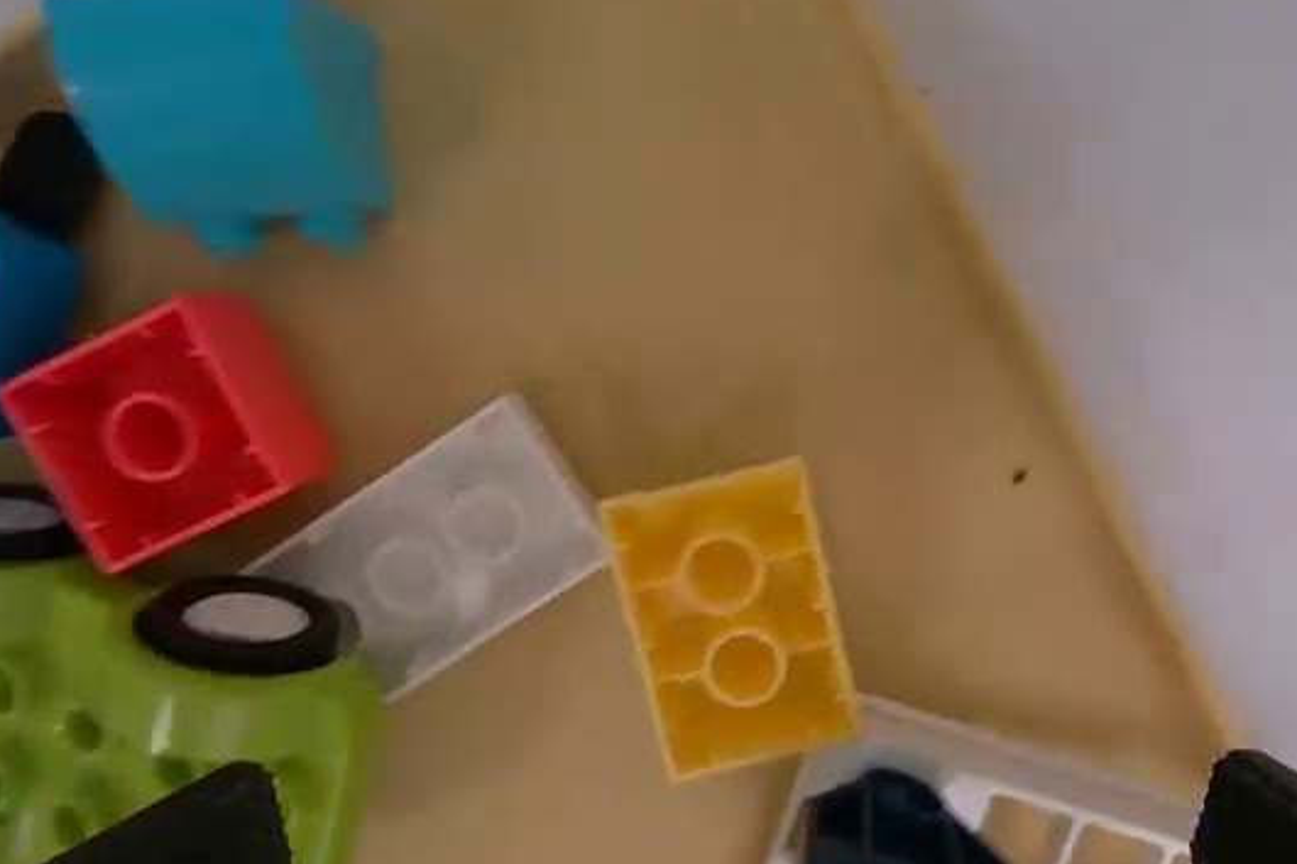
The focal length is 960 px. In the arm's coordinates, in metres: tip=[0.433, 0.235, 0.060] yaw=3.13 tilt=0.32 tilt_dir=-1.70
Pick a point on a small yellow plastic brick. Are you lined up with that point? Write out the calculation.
Small yellow plastic brick: pixel (732, 618)
Where the gripper would land: (730, 637)
Error right in the image ~ 0.001 m
Error up in the image ~ 0.003 m
Image right, in the arm's axes = (cos(yaw), sin(yaw)) = (cos(3.13), sin(3.13)) = (-1.000, 0.012)
Image up, in the arm's axes = (-sin(yaw), cos(yaw)) = (-0.012, -1.000)
Move = error right * image right + error up * image up = 0.001 * (-1.000, 0.012) + 0.003 * (-0.012, -1.000) = (-0.001, -0.003) m
Goal = tip + move = (0.433, 0.235) + (-0.001, -0.003) = (0.432, 0.232) m
Distance to move = sqrt((-0.001)**2 + (-0.003)**2) = 0.003 m
Lined up (within 0.02 m)? 0.003 < 0.02, so yes
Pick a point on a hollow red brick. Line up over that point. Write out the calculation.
Hollow red brick: pixel (170, 432)
Where the gripper would land: (730, 637)
Error right in the image ~ -0.086 m
Error up in the image ~ 0.031 m
Image right, in the arm's axes = (cos(yaw), sin(yaw)) = (cos(3.13), sin(3.13)) = (-1.000, 0.012)
Image up, in the arm's axes = (-sin(yaw), cos(yaw)) = (-0.012, -1.000)
Move = error right * image right + error up * image up = -0.086 * (-1.000, 0.012) + 0.031 * (-0.012, -1.000) = (0.086, -0.032) m
Goal = tip + move = (0.433, 0.235) + (0.086, -0.032) = (0.519, 0.203) m
Distance to move = sqrt(0.086**2 + (-0.032)**2) = 0.092 m
Already lined up (within 0.02 m)? 0.092 >= 0.02, so no
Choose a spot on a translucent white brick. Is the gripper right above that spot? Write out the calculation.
Translucent white brick: pixel (444, 539)
Where the gripper would land: (730, 637)
Error right in the image ~ -0.046 m
Error up in the image ~ 0.012 m
Image right, in the arm's axes = (cos(yaw), sin(yaw)) = (cos(3.13), sin(3.13)) = (-1.000, 0.012)
Image up, in the arm's axes = (-sin(yaw), cos(yaw)) = (-0.012, -1.000)
Move = error right * image right + error up * image up = -0.046 * (-1.000, 0.012) + 0.012 * (-0.012, -1.000) = (0.046, -0.013) m
Goal = tip + move = (0.433, 0.235) + (0.046, -0.013) = (0.479, 0.222) m
Distance to move = sqrt(0.046**2 + (-0.013)**2) = 0.048 m
Lined up (within 0.02 m)? 0.048 >= 0.02, so no
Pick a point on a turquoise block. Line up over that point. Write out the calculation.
Turquoise block: pixel (233, 101)
Where the gripper would land: (730, 637)
Error right in the image ~ -0.065 m
Error up in the image ~ 0.077 m
Image right, in the arm's axes = (cos(yaw), sin(yaw)) = (cos(3.13), sin(3.13)) = (-1.000, 0.012)
Image up, in the arm's axes = (-sin(yaw), cos(yaw)) = (-0.012, -1.000)
Move = error right * image right + error up * image up = -0.065 * (-1.000, 0.012) + 0.077 * (-0.012, -1.000) = (0.064, -0.078) m
Goal = tip + move = (0.433, 0.235) + (0.064, -0.078) = (0.497, 0.157) m
Distance to move = sqrt(0.064**2 + (-0.078)**2) = 0.101 m
Already lined up (within 0.02 m)? 0.101 >= 0.02, so no
